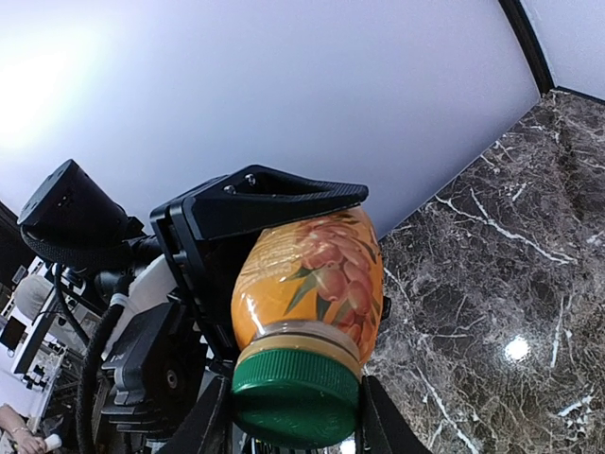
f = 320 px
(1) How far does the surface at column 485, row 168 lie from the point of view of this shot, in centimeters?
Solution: Around 49.3 centimeters.
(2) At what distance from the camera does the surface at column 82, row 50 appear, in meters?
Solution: Roughly 0.393 meters.
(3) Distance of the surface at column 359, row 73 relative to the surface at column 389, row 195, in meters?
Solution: Close to 0.233 meters.
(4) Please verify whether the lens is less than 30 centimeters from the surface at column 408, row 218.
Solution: no
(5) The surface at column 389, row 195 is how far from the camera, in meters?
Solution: 0.592 meters from the camera.
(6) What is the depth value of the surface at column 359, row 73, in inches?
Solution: It's roughly 18.8 inches from the lens.
